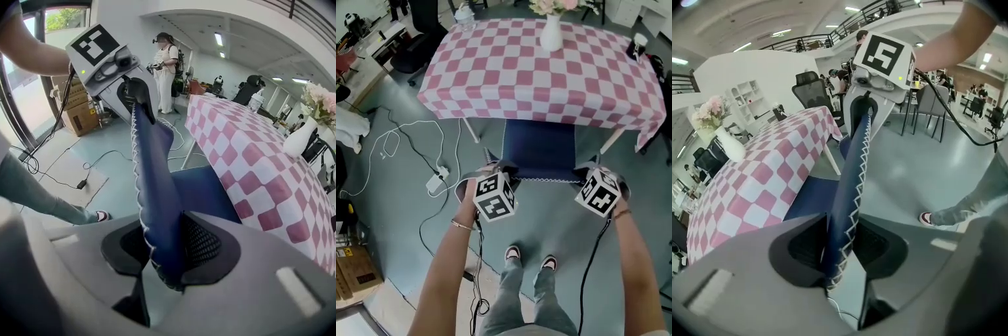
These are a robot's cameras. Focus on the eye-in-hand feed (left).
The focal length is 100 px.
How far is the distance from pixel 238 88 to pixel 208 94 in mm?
4777

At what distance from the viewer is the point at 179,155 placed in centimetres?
122.8

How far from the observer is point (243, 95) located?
3.119 feet

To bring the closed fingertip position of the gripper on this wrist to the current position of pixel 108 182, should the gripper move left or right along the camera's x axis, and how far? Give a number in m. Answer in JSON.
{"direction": "left", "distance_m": 0.592}

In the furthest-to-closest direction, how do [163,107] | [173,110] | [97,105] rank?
[173,110] → [163,107] → [97,105]

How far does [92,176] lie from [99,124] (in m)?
1.14

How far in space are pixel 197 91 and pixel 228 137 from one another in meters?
4.33

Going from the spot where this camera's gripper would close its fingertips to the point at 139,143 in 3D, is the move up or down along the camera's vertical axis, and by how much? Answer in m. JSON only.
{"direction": "up", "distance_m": 0.077}

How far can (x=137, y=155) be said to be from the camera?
103 millimetres

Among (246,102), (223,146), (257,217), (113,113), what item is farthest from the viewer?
(113,113)

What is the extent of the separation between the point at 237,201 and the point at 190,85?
15.243 feet

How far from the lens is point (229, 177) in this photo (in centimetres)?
38.5

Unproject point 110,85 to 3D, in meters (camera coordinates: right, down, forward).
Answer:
(-0.098, -0.136, 0.121)

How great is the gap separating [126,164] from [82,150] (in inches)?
30.22

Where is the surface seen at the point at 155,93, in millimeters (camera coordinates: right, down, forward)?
(-25, -142, 161)

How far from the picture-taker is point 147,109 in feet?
0.56

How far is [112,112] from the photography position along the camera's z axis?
156.8 centimetres

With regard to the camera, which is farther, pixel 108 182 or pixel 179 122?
pixel 179 122

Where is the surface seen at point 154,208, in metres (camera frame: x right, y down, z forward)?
(-0.011, 0.033, 0.078)

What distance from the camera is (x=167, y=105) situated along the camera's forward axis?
5.893 feet

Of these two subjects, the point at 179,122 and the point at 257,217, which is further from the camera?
the point at 179,122

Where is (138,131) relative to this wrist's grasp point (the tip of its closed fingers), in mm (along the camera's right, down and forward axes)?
(-37, -96, 11)

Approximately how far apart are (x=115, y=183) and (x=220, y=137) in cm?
95.9

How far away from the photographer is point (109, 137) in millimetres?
1313

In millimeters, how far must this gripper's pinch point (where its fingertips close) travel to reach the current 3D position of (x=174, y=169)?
986

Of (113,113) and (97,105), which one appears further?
(113,113)

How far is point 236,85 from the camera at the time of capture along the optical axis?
3.91 meters
